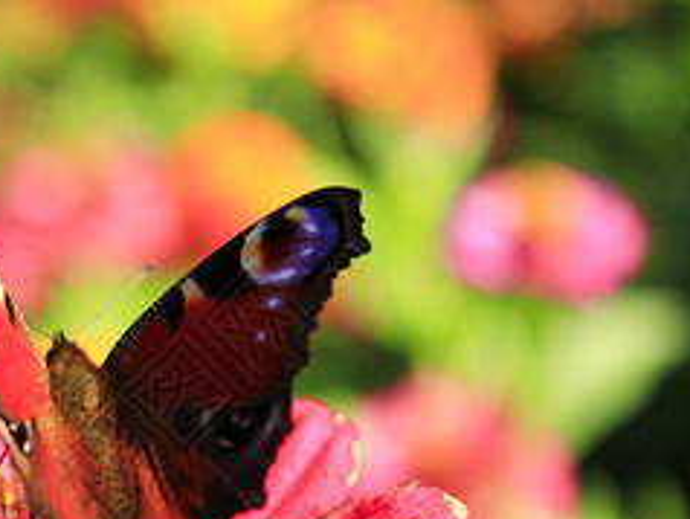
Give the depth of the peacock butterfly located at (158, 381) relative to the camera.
190 mm.
